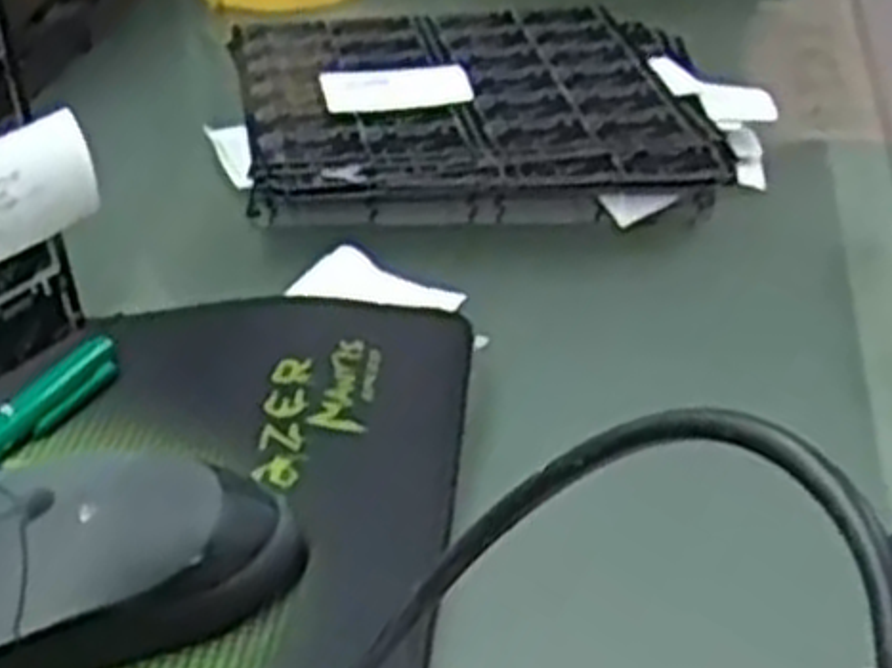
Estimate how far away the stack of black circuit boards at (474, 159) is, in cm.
58.0
